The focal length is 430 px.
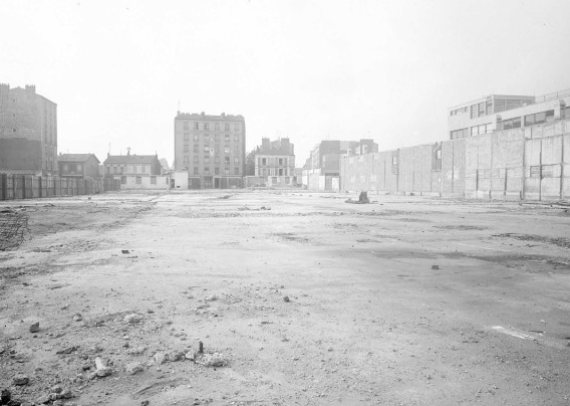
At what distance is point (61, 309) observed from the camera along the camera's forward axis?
5.59 meters

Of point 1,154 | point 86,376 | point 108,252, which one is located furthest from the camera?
point 1,154

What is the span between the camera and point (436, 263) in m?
9.05

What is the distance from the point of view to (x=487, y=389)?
350 cm

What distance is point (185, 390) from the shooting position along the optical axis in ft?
11.4

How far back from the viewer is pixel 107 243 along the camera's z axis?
1181 centimetres

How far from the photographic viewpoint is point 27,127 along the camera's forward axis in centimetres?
7399

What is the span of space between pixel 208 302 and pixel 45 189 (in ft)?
161

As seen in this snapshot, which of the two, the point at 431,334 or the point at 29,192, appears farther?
the point at 29,192

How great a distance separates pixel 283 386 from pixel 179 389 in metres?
0.84

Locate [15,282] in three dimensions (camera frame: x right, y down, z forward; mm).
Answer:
(-4404, 1304, 7070)

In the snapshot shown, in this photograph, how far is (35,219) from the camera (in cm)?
1853

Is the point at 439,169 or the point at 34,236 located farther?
the point at 439,169

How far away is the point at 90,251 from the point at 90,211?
618 inches

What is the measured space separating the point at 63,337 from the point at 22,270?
4.29m

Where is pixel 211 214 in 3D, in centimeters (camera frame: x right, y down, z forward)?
(-398, 62, 2331)

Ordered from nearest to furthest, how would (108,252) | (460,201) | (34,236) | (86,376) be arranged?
(86,376)
(108,252)
(34,236)
(460,201)

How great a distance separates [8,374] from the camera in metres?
3.71

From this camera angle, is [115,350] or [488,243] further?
[488,243]

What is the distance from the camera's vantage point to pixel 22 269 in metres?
8.15

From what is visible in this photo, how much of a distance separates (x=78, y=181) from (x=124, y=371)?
63.3 m

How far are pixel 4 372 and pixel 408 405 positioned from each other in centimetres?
339

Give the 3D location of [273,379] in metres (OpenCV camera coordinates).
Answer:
(-0.10, 1.48, 3.64)
